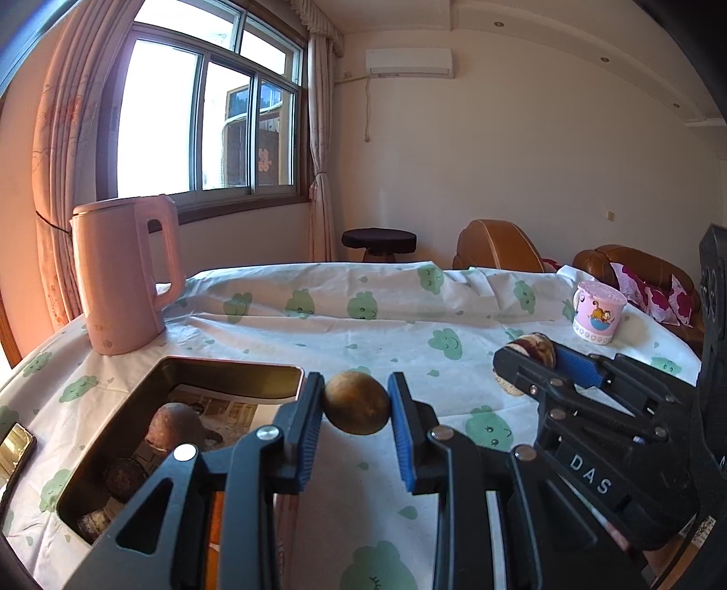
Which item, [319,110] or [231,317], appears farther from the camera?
[319,110]

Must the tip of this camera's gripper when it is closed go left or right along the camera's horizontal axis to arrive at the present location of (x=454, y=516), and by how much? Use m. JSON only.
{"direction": "right", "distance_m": 0.022}

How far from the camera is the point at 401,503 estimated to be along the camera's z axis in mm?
155

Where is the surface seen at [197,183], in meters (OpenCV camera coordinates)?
(-0.832, -0.673, 1.181)

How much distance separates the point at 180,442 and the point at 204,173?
157.7 centimetres

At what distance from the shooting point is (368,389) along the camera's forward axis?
104mm

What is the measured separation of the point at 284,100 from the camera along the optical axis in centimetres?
177.5

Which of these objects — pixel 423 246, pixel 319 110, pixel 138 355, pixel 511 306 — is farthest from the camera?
pixel 423 246

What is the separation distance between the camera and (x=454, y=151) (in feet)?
6.751

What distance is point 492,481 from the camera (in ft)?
0.200

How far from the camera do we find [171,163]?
102.2 centimetres

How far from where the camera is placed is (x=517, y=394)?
13.8 centimetres

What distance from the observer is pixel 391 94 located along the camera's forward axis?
197.2 centimetres

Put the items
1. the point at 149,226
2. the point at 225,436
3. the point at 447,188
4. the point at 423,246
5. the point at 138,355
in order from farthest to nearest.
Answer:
1. the point at 423,246
2. the point at 447,188
3. the point at 149,226
4. the point at 138,355
5. the point at 225,436

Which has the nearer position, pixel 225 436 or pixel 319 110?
pixel 225 436

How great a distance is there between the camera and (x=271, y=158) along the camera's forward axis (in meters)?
1.834

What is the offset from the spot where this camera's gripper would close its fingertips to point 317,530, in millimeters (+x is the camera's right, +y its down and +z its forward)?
(-24, 106, 5)

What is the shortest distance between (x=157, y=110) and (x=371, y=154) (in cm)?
189.4

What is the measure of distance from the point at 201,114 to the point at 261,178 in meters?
0.755

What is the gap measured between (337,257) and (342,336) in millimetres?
2229

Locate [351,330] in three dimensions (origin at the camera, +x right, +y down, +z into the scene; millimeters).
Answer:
(-6, 27, 378)

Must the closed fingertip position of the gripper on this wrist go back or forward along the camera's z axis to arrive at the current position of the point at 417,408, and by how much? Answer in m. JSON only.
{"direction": "back", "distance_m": 0.037}

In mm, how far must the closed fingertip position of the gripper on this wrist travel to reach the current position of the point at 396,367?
183

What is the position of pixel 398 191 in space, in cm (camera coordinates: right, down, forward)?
(39.2, -109.0, 235.2)

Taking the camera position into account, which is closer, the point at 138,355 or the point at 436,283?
the point at 138,355

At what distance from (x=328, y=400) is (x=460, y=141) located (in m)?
2.615

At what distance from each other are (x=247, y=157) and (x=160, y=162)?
717mm
